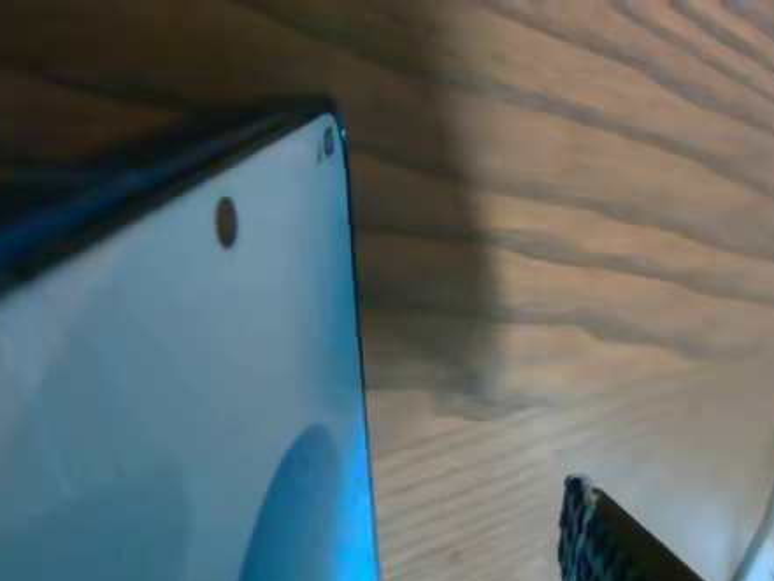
L/R of the phone near x=121, y=422 w.r.t. gripper: Left.
